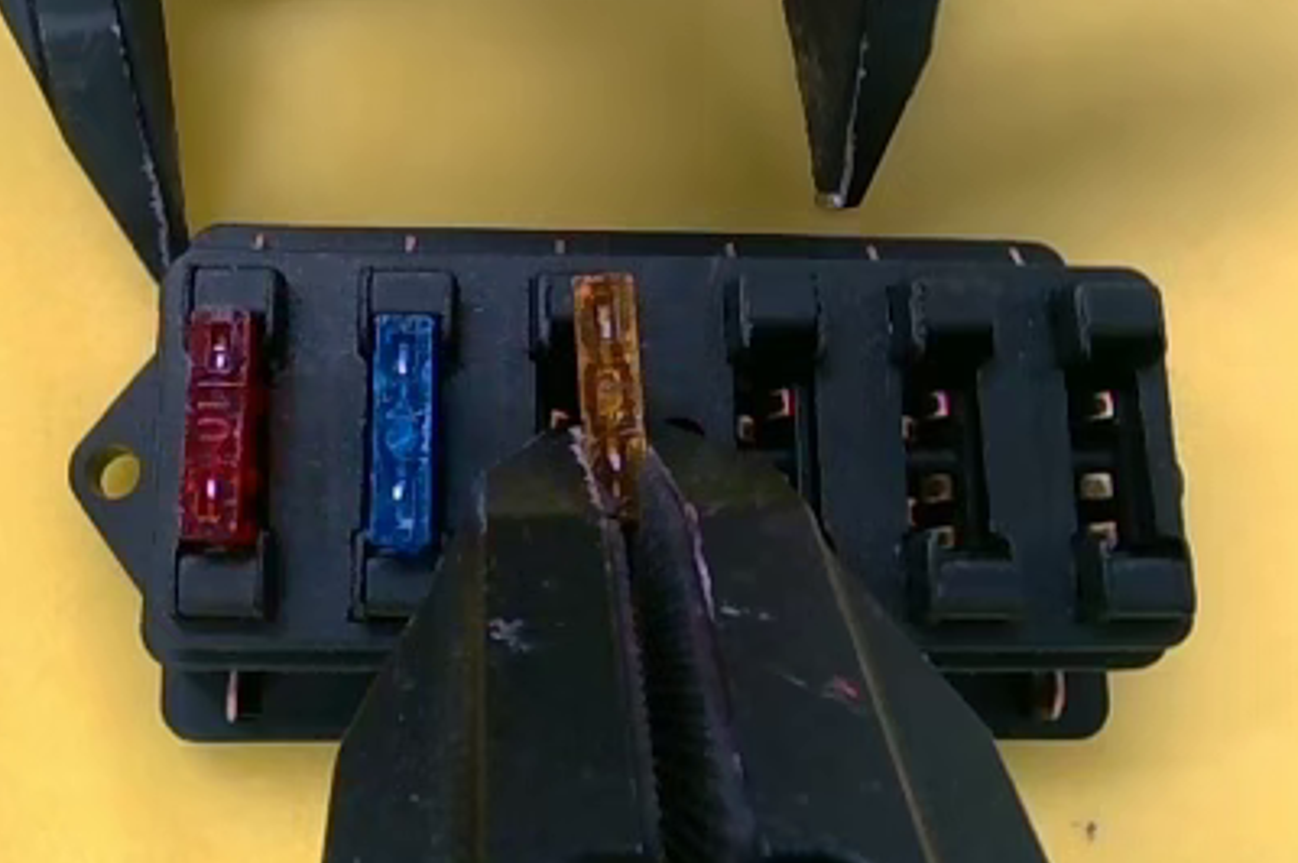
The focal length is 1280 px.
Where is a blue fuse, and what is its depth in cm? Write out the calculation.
Position in the image: (407, 339)
Endpoints: (399, 553), (404, 316)
Apparent size = sqrt((404 - 399)^2 + (553 - 316)^2) = 237 px
True size ≈ 2.1 cm
Distance = focal length * true size / apparent size = 1280 * 2.1 / 237 = 11.3 cm
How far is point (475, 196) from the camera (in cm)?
14.2
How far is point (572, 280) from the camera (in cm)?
11.4
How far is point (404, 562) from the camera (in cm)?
11.0
